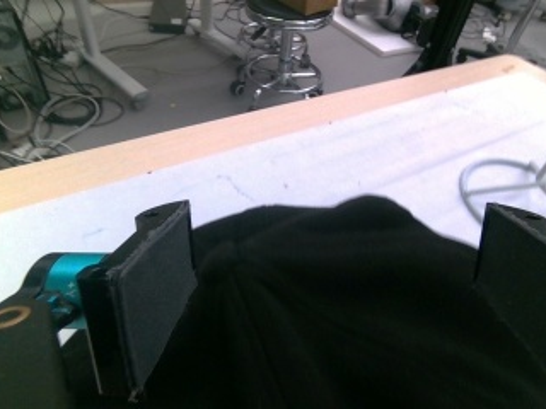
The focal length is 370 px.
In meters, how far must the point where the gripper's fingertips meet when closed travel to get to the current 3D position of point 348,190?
0.228

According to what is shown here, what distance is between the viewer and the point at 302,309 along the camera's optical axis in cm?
14.9

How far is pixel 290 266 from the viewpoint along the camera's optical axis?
0.507 ft

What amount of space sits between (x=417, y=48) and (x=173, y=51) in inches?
53.26

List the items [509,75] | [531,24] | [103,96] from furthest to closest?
[531,24]
[103,96]
[509,75]

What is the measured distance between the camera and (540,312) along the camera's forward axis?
0.242 ft

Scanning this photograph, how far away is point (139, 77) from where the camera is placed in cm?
157.4

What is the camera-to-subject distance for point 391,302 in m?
0.154

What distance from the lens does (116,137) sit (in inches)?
51.21

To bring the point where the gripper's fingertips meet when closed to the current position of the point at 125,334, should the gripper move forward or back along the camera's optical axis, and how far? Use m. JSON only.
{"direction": "back", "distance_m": 0.046}

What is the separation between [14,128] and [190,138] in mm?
1176

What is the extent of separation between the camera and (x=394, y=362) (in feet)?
0.449

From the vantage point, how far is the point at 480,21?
8.593ft

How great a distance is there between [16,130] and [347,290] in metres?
1.430

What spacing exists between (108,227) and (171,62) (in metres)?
1.591

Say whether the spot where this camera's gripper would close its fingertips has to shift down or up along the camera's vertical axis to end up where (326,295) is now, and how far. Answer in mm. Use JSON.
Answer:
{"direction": "down", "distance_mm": 31}

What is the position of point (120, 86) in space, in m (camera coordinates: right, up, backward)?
(-0.576, 0.451, -1.446)

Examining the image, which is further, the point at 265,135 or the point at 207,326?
the point at 265,135

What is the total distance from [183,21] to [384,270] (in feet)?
6.660

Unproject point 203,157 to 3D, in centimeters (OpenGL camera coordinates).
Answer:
(-6.3, 4.3, -34.6)

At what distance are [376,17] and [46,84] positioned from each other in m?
1.775

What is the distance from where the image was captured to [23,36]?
123.7 cm

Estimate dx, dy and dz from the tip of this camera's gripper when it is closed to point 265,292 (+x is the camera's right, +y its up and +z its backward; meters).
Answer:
(-0.020, -0.027, -0.034)

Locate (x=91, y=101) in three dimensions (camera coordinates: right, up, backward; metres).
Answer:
(-0.672, 0.384, -1.421)

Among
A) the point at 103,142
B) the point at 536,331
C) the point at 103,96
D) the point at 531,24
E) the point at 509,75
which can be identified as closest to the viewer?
the point at 536,331

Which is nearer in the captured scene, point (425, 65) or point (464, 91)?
point (464, 91)

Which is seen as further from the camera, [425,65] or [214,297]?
[425,65]
